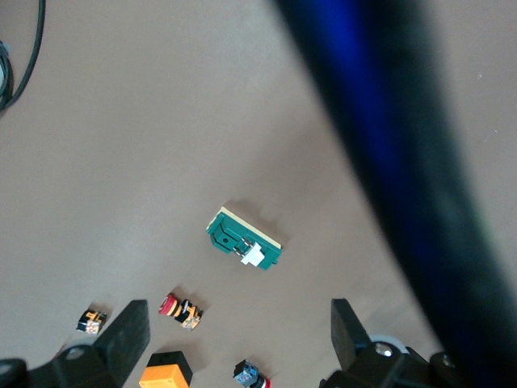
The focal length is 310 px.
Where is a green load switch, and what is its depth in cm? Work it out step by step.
Position in the image: (232, 234)
Endpoints: (211, 221), (276, 263)
Size in the image = √((276 − 211)² + (263 − 221)²) = 77 px
Actual size ≈ 12.3 cm
Distance from the camera = focal length × actual size / size in the image = 310 × 12.3 / 77 = 49.5 cm
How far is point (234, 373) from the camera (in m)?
0.65
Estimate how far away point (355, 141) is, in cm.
44.4
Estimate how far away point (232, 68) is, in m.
0.42
